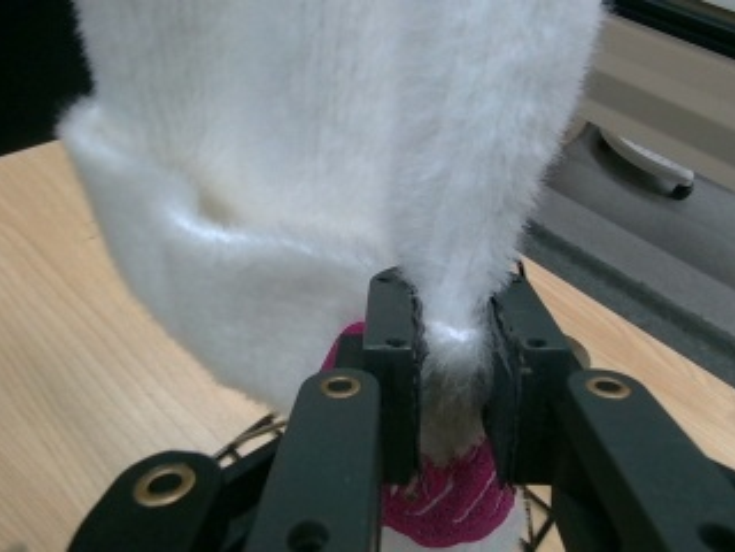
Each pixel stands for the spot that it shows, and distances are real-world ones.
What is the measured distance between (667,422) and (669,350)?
44.8 cm

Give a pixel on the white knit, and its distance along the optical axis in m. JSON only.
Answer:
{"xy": [320, 148], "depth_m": 0.135}

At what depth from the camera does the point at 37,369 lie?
0.377m

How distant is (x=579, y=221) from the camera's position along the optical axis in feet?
4.982

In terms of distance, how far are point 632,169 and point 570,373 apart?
1979 mm

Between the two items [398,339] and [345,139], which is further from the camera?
[345,139]

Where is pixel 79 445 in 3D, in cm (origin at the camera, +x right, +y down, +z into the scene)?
(-18.9, 11.1, 34.2)

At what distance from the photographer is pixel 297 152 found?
0.144 meters

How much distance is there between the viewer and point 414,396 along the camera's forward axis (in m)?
0.082

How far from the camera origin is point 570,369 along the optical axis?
0.076 meters

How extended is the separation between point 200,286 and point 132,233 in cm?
3.3

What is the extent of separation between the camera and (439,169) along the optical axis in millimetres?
92

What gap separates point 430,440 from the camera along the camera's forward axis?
0.104m

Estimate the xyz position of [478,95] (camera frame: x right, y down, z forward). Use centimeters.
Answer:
(1.9, -3.1, 8.4)

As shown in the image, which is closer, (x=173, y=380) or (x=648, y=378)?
(x=173, y=380)

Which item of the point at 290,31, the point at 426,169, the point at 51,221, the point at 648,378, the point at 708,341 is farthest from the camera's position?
the point at 708,341

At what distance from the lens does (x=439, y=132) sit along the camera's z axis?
90 millimetres

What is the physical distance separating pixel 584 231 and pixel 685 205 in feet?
1.494
